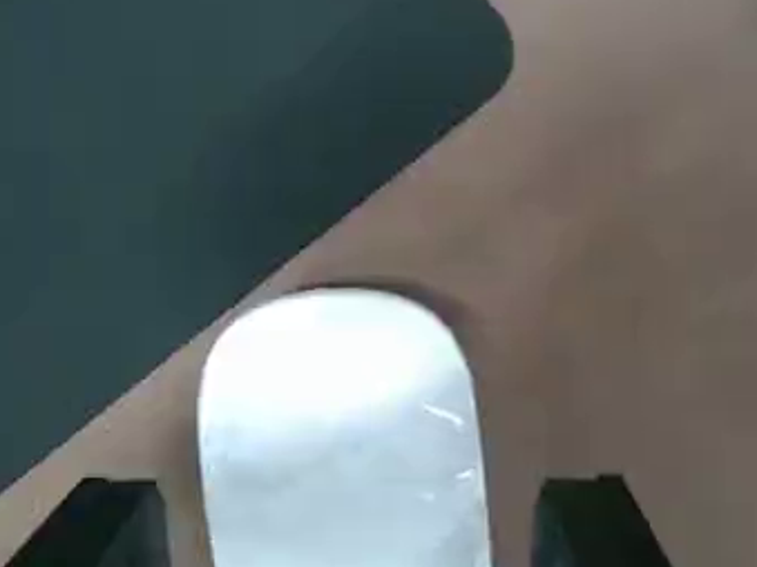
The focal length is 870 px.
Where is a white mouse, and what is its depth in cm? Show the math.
Pixel: (340, 436)
Endpoints: (209, 528), (485, 503)
Apparent size = √((485 - 209)² + (528 - 503)²) = 277 px
Actual size ≈ 5.8 cm
Depth = focal length · actual size / apparent size = 870 · 5.8 / 277 = 18.2 cm
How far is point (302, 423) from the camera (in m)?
0.175
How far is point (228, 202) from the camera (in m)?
0.180
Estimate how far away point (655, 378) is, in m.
0.181
